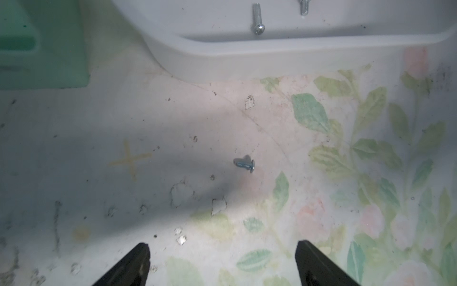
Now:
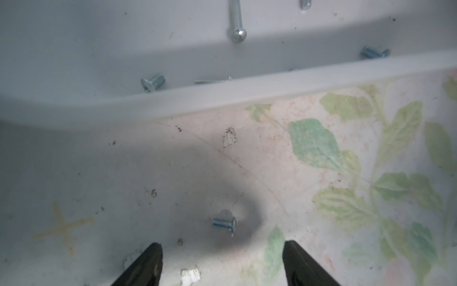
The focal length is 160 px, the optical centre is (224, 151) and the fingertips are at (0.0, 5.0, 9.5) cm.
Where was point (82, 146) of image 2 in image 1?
[146, 100]
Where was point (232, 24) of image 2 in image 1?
[255, 21]
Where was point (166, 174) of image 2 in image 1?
[204, 125]
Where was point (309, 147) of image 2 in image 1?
[306, 114]
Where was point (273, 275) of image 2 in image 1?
[279, 210]
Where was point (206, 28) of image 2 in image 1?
[237, 23]
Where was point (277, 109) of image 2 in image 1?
[283, 84]
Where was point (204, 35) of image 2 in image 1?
[235, 27]
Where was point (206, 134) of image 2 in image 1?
[233, 98]
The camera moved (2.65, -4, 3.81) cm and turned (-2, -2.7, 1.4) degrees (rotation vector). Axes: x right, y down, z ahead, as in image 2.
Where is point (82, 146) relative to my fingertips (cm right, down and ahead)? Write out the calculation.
Match in image 1: (146, 100)
Lens distortion: small
With the camera's turn undone = (146, 100) rotated by (2, 2.7, -1.4) degrees = (153, 97)
Disparity in x = 153 − 82 = 71 px
Pixels from centre = 153 − 224 = -71 px
Depth = (focal length × move right − pixels from centre × move ahead) ÷ disparity = (160 × 2.65 − (-71) × 3.81) ÷ 71 = (424 − (-270.51)) ÷ 71 = 694.51 ÷ 71 = 9.8 cm
Right of the camera = (x − centre x) × depth ÷ focal length = (82 − 224) × 9.8 ÷ 160 = -8.7 cm
Down from the camera = (y − centre y) × depth ÷ focal length = (146 − 151) × 9.8 ÷ 160 = -0.3 cm
From the fingertips = (right, down, depth) − fingertips = (-8.7, -0.3, 9.8) − (0.0, 5.0, 9.5) = (-8.7, -5.3, 0.3) cm
Between the fingers? no
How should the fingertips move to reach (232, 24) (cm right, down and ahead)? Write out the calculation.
Match in image 1: (255, 21)
Lens distortion: small
With the camera's turn undone = (255, 21) rotated by (2, 2.7, -1.4) degrees = (261, 9)
Disparity in x = 261 − 232 = 29 px
Pixels from centre = 261 − 224 = 37 px
Depth = (focal length × move right − pixels from centre × move ahead) ÷ disparity = (160 × 2.65 − 37 × 3.81) ÷ 29 = (424 − 140.97) ÷ 29 = 283.03 ÷ 29 = 9.8 cm
Right of the camera ≈ 0.5 cm
Down from the camera ≈ -7.2 cm
From the fingertips = (right, down, depth) − fingertips = (0.5, -7.2, 9.8) − (0.0, 5.0, 9.5) = (0.5, -12.2, 0.3) cm
Between the fingers? no
